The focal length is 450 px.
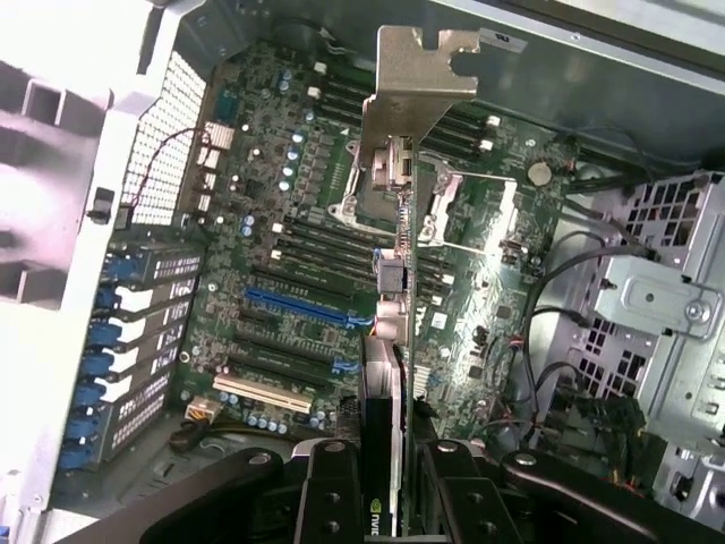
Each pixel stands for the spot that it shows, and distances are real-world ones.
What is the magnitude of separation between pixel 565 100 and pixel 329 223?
0.667 feet

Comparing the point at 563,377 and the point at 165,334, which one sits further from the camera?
the point at 563,377

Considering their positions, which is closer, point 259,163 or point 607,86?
point 607,86

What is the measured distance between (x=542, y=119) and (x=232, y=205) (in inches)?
10.53

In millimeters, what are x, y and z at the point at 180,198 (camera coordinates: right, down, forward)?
(-141, -61, 346)

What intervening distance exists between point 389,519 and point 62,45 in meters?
0.462

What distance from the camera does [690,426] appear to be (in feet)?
1.050

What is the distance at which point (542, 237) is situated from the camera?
387mm

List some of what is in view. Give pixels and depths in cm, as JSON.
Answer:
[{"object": "motherboard", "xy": [261, 227], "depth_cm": 38.2}, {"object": "CPU socket", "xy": [373, 207], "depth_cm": 38.0}]

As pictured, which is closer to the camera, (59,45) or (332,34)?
(332,34)

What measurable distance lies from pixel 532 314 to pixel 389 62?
12.95 inches

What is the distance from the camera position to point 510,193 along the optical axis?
0.334 m

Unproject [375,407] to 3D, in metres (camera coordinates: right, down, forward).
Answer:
(0.004, 0.037, 0.128)

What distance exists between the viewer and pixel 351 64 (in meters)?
0.368

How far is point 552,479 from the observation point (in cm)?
9.2

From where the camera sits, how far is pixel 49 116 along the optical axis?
362 millimetres

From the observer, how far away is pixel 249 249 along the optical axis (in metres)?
0.384

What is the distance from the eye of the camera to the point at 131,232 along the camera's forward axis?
284mm
